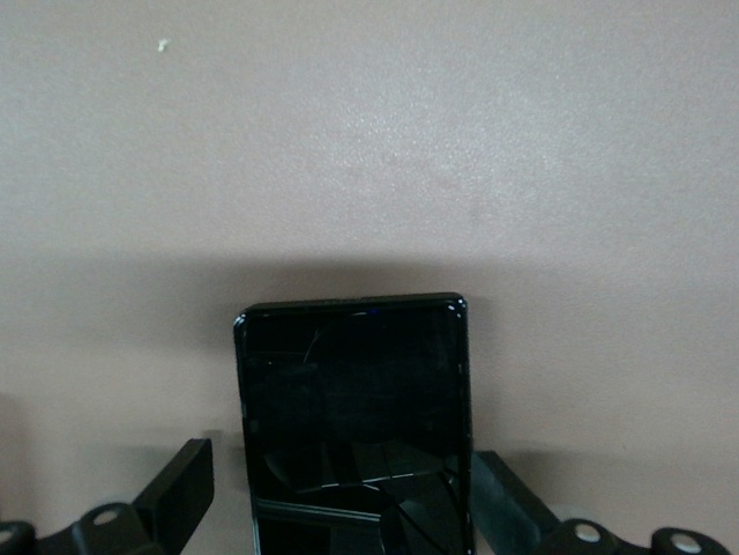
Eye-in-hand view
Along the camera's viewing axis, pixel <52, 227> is 14.3 centimeters out.
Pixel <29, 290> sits 14.6 centimeters from the camera.
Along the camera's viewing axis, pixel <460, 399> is 13.2 centimeters out.
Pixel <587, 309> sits 14.3 centimeters from the camera.
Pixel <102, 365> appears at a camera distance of 14.9 centimeters.
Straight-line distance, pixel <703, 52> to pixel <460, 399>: 12.5 centimeters.
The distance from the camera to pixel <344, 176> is 13.9 centimeters.
